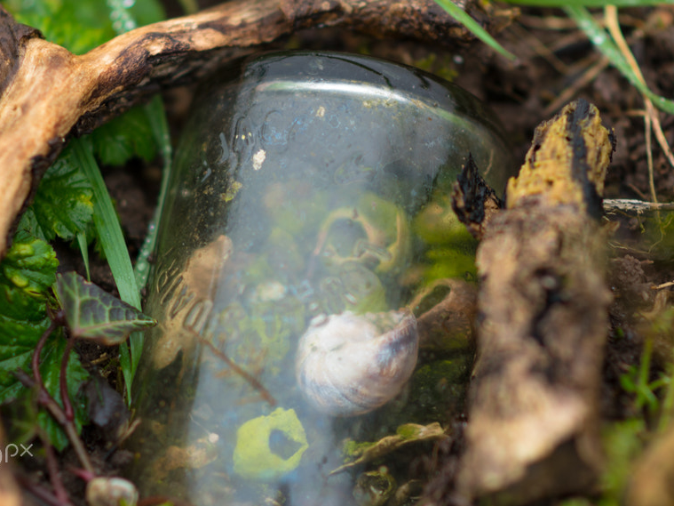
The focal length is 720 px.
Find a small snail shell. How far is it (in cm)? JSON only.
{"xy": [356, 360], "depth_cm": 14.0}
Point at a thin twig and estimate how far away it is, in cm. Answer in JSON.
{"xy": [59, 418], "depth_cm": 14.0}
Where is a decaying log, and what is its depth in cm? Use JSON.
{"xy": [541, 321], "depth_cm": 12.0}
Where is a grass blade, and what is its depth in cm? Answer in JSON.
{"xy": [107, 225], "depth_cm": 17.5}
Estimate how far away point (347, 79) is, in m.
0.164
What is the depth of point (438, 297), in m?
0.158
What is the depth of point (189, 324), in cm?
15.6
